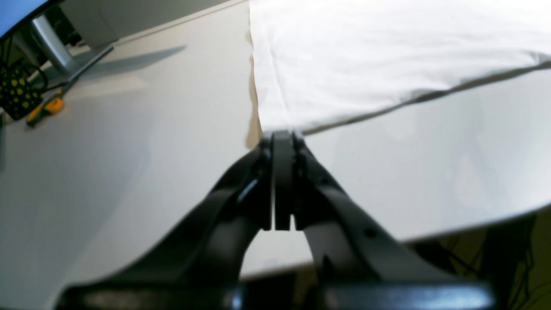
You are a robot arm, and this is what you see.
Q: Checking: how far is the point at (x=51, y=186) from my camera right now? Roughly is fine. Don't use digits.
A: twelve inches
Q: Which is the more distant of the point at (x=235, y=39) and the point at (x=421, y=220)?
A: the point at (x=235, y=39)
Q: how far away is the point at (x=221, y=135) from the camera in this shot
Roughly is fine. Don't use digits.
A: ten inches
